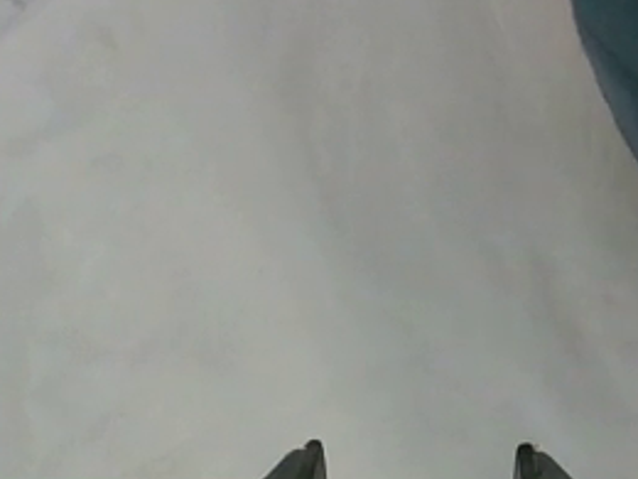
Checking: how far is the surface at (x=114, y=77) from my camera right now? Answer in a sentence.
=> The depth is 0.268 meters.
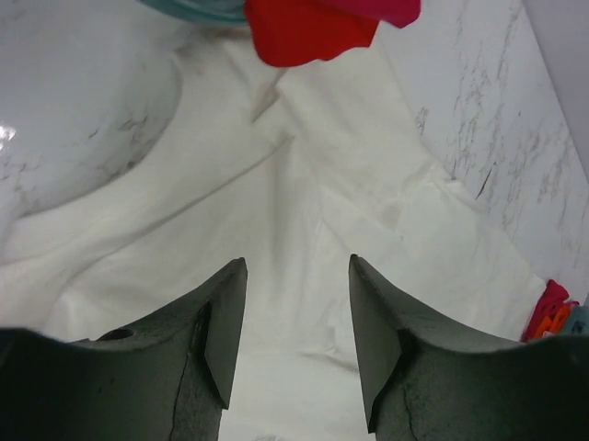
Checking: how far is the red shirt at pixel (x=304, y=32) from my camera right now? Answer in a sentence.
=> The depth is 0.179 meters.
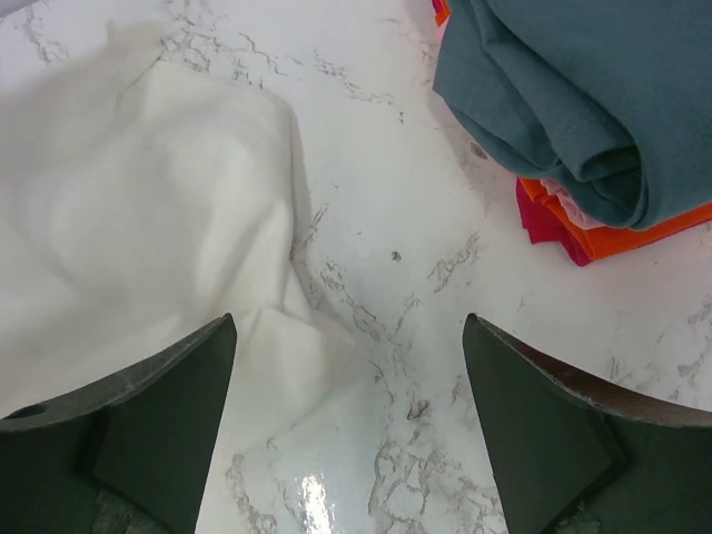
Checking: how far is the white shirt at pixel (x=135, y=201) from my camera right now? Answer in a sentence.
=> The depth is 0.308 meters.
